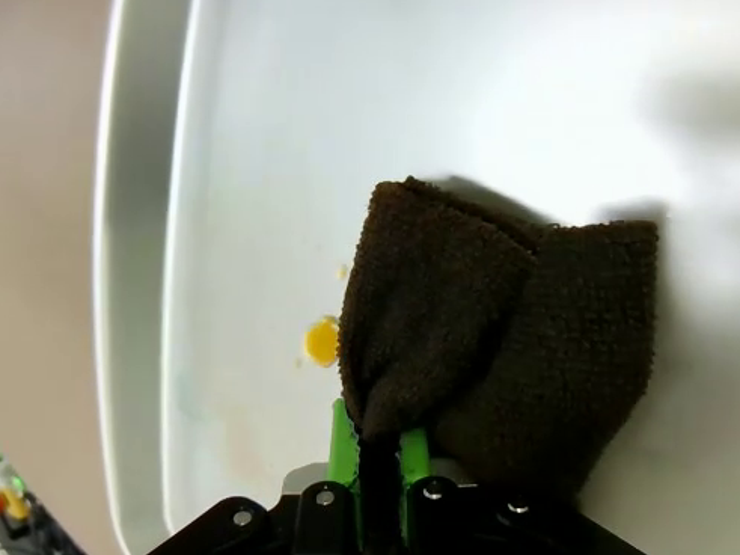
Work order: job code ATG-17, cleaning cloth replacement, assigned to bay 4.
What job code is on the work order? The job code is ATG-17.
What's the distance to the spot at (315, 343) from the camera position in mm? 181mm
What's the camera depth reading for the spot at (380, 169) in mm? 155mm
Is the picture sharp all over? No, it's rather soft, with the tray's rim and the background looking blurry.
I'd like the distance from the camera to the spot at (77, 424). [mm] 308mm
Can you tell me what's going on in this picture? A gripper with green-tipped fingers is holding a dark brown cloth over a white tray that has a small yellow-orange spot and a few specks on it.
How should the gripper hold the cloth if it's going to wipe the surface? Keep a firm pinch on the bunched part and let the loose folds lie flat against the surface.
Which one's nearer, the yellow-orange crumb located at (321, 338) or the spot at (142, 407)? The yellow-orange crumb located at (321, 338)
